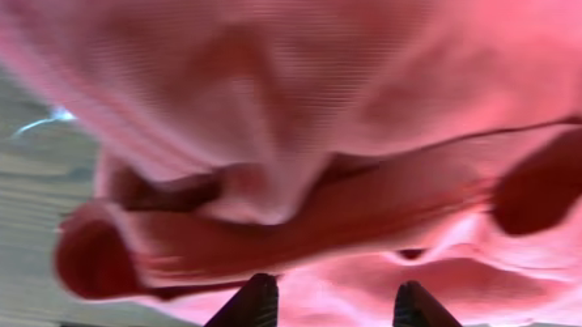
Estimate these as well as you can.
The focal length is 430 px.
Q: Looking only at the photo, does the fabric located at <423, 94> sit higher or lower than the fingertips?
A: higher
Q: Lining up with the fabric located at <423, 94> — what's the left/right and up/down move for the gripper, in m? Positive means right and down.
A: (0.021, -0.038)
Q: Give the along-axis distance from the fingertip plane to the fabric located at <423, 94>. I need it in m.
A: 0.028
